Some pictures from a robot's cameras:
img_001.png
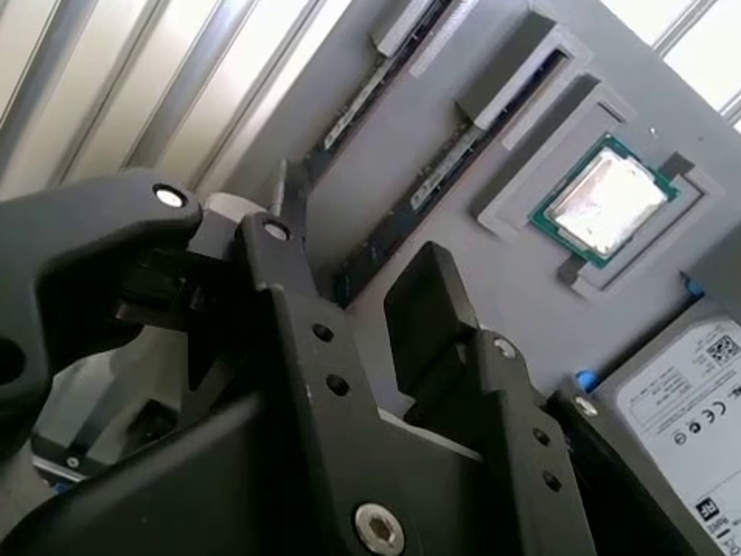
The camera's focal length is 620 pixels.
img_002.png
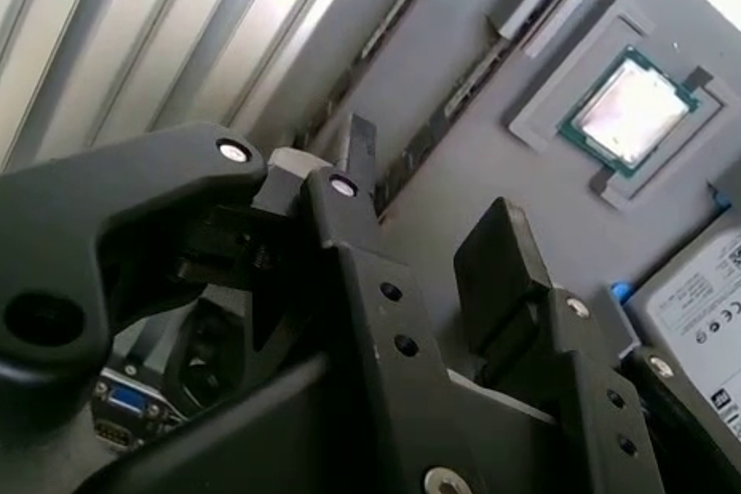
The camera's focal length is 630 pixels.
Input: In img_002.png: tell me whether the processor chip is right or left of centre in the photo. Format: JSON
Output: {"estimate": "right"}
